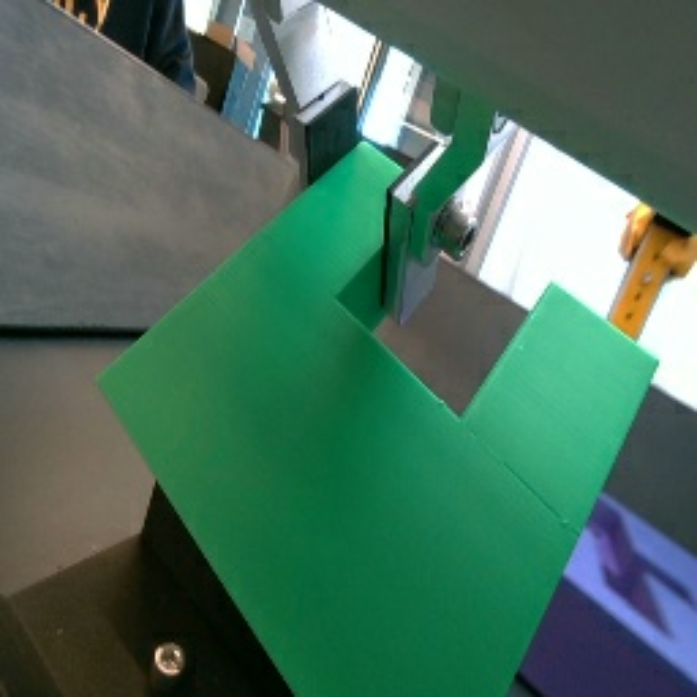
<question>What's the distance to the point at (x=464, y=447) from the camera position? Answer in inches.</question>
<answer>I'd estimate 4 inches.</answer>
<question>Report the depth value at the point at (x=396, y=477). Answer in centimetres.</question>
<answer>9 centimetres from the camera.</answer>
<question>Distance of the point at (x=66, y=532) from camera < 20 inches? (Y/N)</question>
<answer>Y</answer>
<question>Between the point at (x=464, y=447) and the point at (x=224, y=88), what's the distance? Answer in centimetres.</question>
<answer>roughly 311 centimetres</answer>
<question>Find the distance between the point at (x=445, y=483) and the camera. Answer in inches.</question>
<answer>Maybe 4 inches.</answer>
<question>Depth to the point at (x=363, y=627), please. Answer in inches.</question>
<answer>3 inches.</answer>
